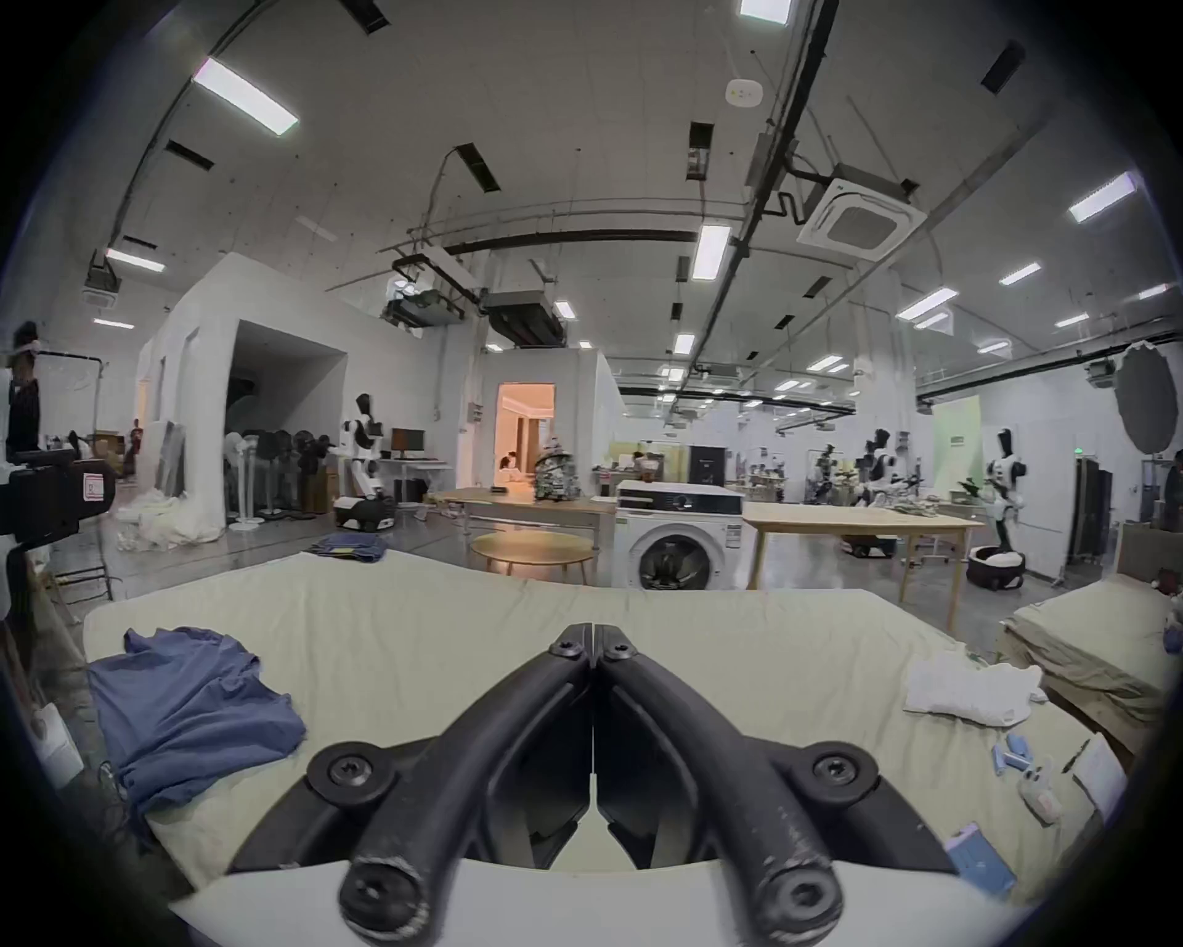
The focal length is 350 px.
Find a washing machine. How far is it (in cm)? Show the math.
Location: (675, 537)
Endpoints: (614, 533), (740, 540)
Size in the image = √((740 − 614)² + (540 − 533)²) = 126 px
Real size ≈ 59.0 cm
Depth = focal length × real size / size in the image = 350 × 59.0 / 126 = 163.9 cm
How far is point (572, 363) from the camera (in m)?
6.67
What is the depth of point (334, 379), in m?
4.31
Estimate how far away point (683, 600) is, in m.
0.97
